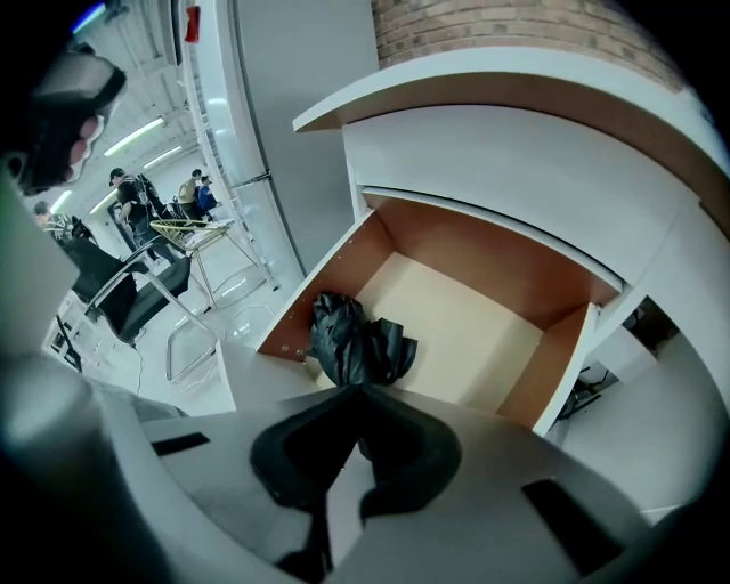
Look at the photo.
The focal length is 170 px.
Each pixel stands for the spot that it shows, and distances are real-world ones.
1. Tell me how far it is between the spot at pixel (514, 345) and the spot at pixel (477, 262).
It comes to 11.6 centimeters.
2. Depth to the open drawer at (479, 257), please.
Depth: 16.4 centimeters.
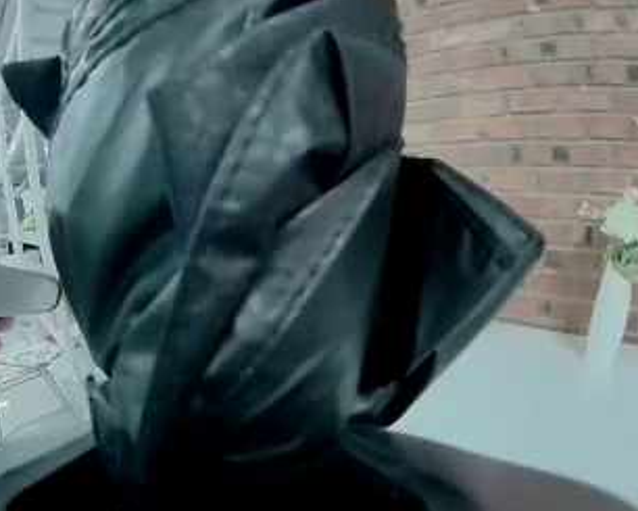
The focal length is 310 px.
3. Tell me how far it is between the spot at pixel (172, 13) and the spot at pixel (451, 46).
It comes to 89.2 centimeters.
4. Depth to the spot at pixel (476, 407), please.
Depth: 49.9 centimeters.
